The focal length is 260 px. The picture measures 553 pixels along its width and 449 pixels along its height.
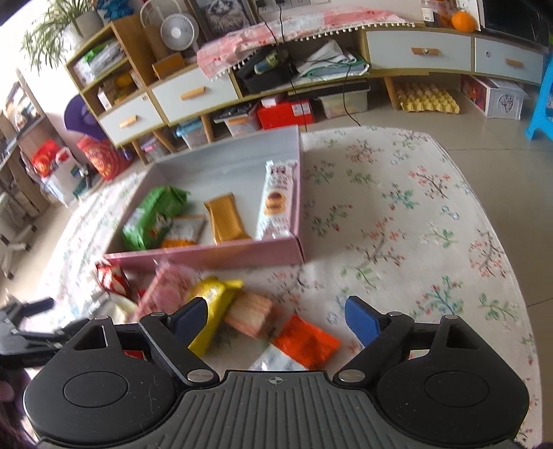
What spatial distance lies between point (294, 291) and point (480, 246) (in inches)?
7.53

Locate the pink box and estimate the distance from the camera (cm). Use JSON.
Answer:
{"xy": [221, 257], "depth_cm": 24.9}

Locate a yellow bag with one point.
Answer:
[213,311]

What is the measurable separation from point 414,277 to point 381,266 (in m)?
0.033

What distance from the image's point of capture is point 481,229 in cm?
20.4

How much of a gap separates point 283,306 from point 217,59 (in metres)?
0.979

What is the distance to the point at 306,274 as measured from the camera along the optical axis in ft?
0.792

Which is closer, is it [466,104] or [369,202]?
[369,202]

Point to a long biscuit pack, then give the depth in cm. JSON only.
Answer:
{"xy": [278, 200], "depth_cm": 27.3}

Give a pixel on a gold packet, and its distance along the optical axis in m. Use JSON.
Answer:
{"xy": [225, 221], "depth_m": 0.296}

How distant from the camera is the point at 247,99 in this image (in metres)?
0.958

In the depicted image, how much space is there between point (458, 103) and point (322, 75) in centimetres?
69.5

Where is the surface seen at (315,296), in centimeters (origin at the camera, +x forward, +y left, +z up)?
(22.5, -3.4, -5.2)

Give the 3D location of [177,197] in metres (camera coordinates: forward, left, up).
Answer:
(0.336, 0.138, 0.057)

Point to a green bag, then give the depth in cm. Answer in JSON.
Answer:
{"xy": [152, 218], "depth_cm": 30.1}

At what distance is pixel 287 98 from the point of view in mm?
970

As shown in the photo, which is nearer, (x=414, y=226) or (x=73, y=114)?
(x=414, y=226)

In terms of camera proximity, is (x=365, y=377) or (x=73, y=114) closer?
(x=365, y=377)

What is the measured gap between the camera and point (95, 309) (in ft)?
0.838

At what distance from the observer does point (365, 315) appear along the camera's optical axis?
102 mm

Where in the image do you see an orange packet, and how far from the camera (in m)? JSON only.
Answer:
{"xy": [306, 340], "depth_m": 0.192}

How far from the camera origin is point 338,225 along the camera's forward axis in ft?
0.873

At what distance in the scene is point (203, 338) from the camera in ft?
0.657
